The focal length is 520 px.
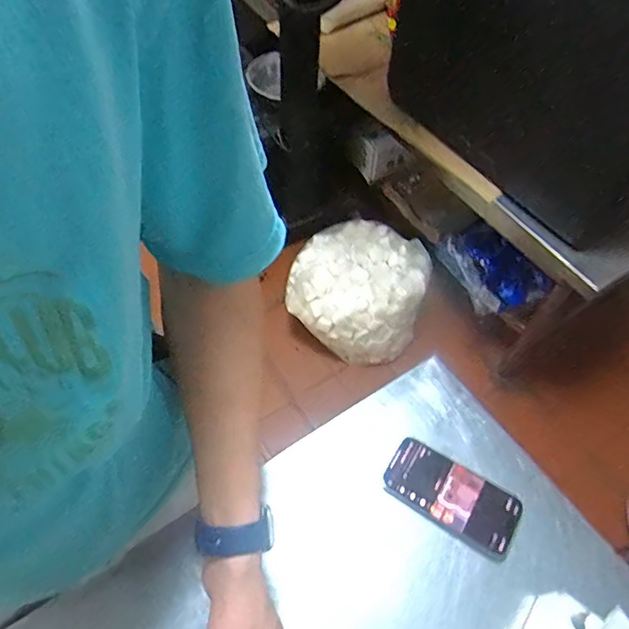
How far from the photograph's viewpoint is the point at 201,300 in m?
0.366

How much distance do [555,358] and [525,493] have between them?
99.4cm

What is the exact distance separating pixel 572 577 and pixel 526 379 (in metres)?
1.076

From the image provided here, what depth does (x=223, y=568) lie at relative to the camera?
1.237 feet

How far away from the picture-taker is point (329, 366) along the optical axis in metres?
1.551

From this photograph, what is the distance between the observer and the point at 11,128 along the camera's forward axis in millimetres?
175

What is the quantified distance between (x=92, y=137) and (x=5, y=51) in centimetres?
4.1

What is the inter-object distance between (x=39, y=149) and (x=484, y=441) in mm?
557

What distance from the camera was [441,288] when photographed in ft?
5.283

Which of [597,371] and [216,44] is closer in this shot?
[216,44]

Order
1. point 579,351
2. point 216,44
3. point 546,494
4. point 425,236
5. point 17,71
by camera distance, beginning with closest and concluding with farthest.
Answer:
point 17,71
point 216,44
point 546,494
point 579,351
point 425,236

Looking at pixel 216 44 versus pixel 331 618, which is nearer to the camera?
pixel 216 44

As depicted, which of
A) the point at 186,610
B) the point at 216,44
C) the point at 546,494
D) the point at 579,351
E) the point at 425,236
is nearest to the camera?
the point at 216,44

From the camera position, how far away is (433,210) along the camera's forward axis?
1.546m

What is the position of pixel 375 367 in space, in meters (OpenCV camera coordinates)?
(0.179, 0.156, 1.519)

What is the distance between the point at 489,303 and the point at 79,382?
4.529 feet

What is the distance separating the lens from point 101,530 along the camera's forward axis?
0.390 meters

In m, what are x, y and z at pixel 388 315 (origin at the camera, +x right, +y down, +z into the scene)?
(0.202, 0.004, 1.406)

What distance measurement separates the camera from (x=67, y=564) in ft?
1.346

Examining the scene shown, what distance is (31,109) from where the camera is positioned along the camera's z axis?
177mm

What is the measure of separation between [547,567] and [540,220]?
0.800 metres

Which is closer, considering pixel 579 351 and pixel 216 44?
pixel 216 44

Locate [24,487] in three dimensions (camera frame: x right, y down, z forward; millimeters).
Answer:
(-158, 95, 279)
